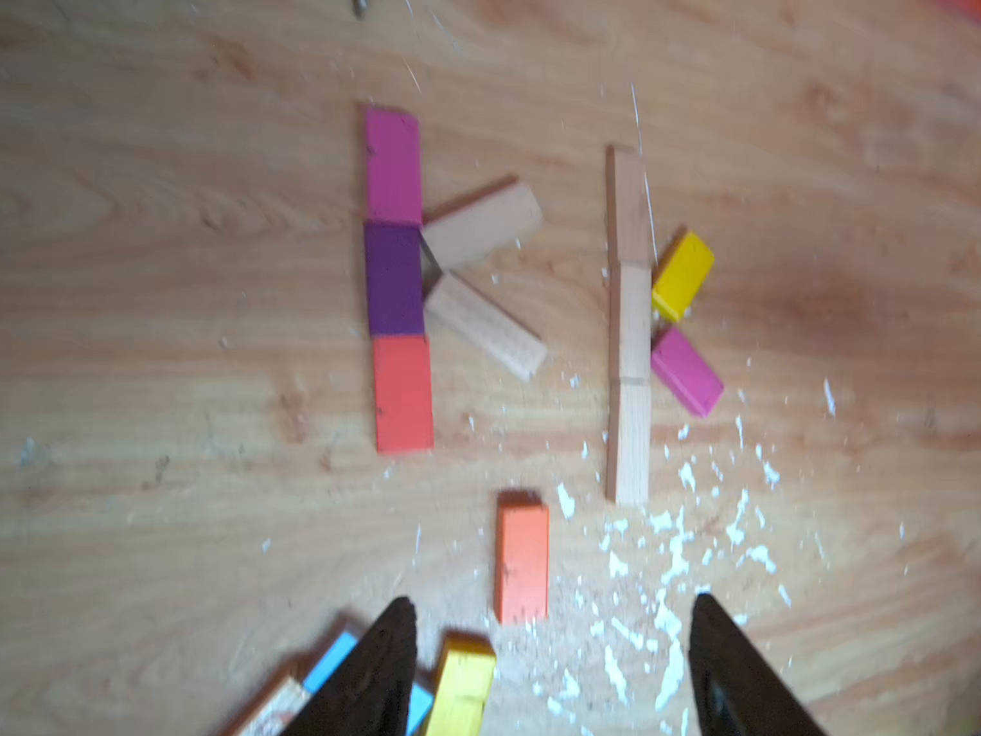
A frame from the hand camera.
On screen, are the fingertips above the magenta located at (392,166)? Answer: no
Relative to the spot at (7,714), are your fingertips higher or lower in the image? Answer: higher
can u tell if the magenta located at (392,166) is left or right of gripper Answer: left
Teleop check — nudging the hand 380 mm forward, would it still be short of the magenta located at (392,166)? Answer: no
